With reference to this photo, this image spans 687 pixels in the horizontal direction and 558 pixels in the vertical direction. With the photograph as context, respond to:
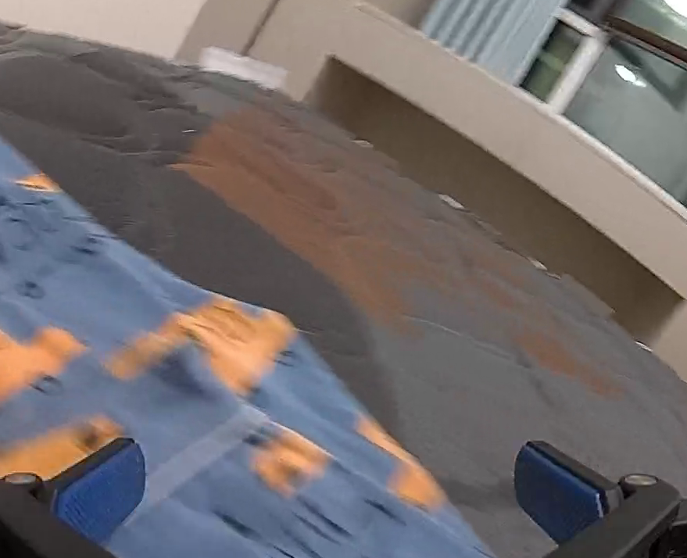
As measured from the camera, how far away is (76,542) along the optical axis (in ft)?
0.224

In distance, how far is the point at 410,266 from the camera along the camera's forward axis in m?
0.568

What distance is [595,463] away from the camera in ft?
1.292

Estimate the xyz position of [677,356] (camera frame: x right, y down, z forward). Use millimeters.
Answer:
(973, 216, 1505)

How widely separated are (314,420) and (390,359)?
136mm

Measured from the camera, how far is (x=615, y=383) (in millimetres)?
661

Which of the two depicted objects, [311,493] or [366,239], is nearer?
[311,493]

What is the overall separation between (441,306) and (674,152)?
6.833ft

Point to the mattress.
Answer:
(481,248)

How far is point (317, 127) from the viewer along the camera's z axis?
1.045m

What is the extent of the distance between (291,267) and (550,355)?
330 millimetres

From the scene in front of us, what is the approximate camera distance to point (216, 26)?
180.8 cm

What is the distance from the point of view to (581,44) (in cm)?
203.2

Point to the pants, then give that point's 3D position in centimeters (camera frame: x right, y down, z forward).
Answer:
[12, 295], at (-11.6, 0.5, 18.3)

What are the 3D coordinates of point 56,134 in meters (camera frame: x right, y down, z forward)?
(-0.195, -0.101, 0.360)

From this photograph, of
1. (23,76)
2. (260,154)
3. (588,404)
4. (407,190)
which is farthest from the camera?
(407,190)

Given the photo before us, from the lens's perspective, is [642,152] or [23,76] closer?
[23,76]

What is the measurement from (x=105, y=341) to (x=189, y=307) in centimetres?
4.5

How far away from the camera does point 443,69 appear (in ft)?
5.290
